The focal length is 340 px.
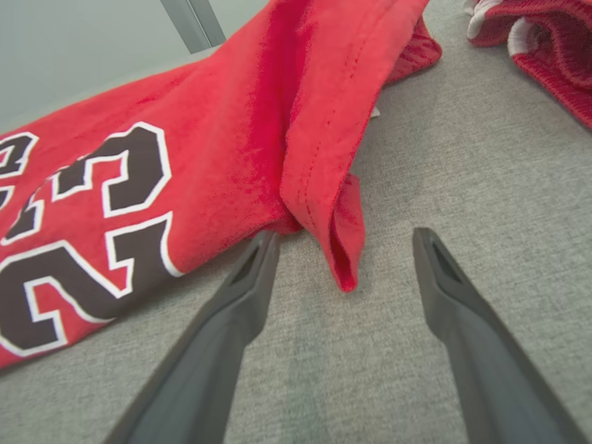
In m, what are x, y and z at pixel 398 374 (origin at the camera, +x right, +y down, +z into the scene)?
(0.033, 0.048, 0.105)

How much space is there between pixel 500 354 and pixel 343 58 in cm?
9.9

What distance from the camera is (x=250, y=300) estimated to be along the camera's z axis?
0.277ft

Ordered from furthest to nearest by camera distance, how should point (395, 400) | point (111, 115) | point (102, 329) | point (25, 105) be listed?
point (25, 105)
point (111, 115)
point (102, 329)
point (395, 400)

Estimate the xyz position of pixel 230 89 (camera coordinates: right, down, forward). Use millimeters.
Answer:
(-26, -53, 136)

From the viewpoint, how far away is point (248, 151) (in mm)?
135

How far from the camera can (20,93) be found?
2.201 feet

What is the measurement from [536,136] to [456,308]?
113mm

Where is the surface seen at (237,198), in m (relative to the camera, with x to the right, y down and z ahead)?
(-0.022, -0.009, 0.135)

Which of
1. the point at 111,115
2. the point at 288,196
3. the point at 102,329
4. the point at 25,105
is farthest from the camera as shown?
the point at 25,105

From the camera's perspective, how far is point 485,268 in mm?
115

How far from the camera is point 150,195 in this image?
147 millimetres

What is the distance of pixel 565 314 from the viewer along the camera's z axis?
0.10 m

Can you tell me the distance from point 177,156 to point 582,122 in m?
0.18

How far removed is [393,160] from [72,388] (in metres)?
0.16

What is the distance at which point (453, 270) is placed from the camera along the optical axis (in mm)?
85

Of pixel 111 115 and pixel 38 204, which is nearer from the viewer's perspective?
pixel 38 204

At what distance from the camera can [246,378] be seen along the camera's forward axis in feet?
0.39

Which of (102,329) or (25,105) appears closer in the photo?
(102,329)

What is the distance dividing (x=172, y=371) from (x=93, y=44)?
28.62 inches

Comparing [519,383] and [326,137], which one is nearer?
[519,383]

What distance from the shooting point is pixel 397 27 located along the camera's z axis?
0.363 ft

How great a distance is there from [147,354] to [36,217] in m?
0.08
